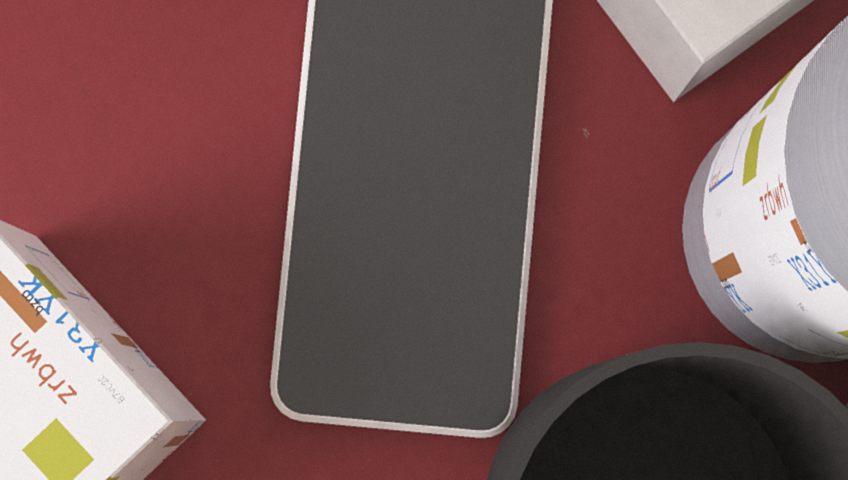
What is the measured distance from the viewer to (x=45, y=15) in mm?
519

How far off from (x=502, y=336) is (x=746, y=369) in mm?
99

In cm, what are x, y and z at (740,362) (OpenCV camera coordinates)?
(7.2, 2.8, 40.2)

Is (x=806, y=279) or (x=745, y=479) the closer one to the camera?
(x=806, y=279)

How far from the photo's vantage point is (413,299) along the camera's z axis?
1.646 feet

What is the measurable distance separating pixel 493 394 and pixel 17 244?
0.454ft

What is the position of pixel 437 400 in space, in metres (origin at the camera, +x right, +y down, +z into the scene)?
(0.004, 0.045, 0.499)

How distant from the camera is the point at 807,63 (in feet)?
1.195

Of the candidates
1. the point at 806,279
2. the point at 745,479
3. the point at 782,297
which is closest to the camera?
the point at 806,279

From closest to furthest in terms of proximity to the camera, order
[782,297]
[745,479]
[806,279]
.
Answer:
[806,279], [782,297], [745,479]

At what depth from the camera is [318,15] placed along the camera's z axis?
510mm

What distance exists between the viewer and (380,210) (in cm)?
50.4

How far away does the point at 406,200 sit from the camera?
19.86 inches

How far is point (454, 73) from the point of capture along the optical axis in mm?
508

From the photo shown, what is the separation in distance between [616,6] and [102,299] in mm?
170

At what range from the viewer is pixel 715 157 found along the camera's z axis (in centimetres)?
47.2

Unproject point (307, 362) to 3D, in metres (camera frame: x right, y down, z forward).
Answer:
(-0.033, 0.035, 0.500)

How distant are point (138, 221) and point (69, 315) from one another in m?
0.073

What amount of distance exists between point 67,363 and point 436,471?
0.118 m

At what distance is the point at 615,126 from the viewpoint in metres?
0.515

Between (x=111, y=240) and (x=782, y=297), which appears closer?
(x=782, y=297)

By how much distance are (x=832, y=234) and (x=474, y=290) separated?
176 millimetres
